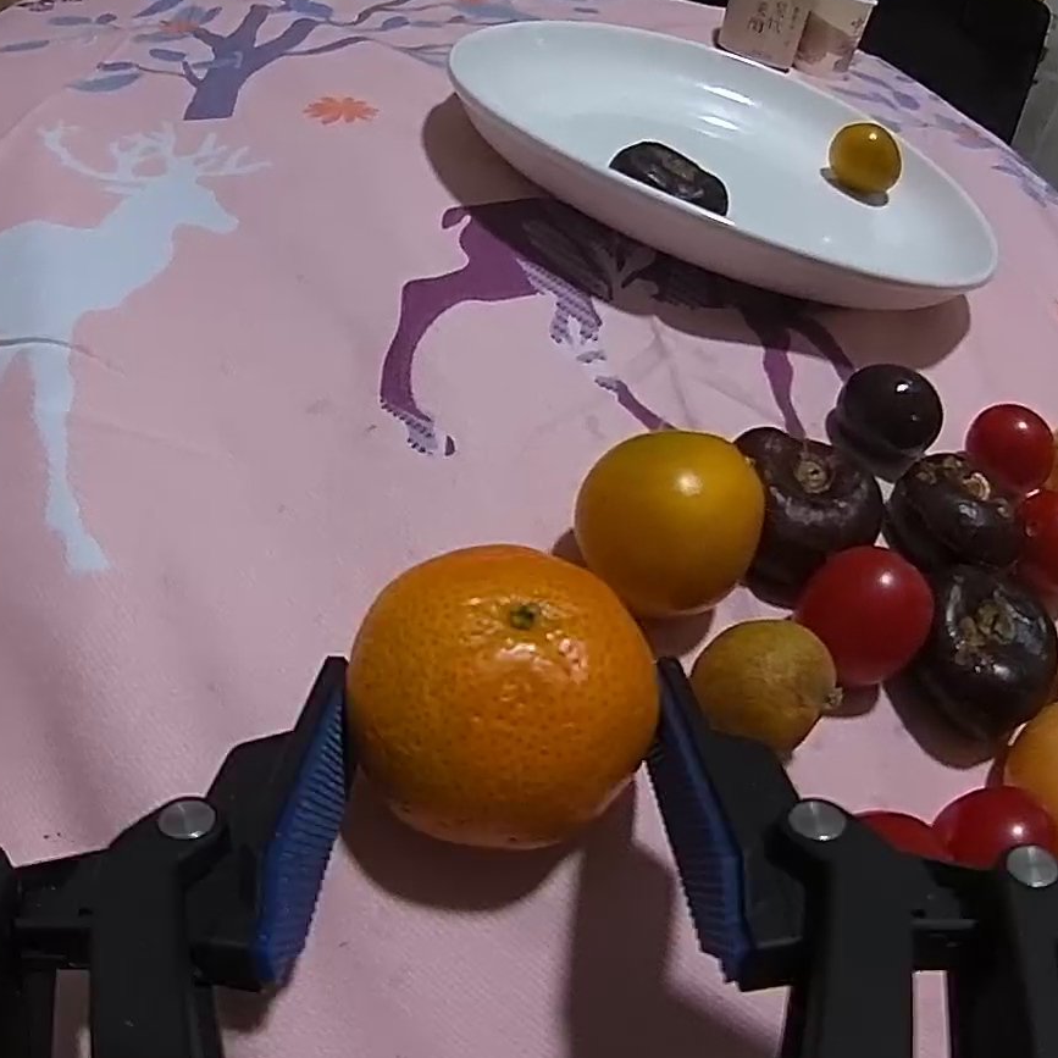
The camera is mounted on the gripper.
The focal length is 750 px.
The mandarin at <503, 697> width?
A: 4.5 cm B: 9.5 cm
A
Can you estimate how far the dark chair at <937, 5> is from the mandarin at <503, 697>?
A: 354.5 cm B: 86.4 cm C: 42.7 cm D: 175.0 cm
D
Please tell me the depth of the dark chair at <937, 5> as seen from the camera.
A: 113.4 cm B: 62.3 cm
A
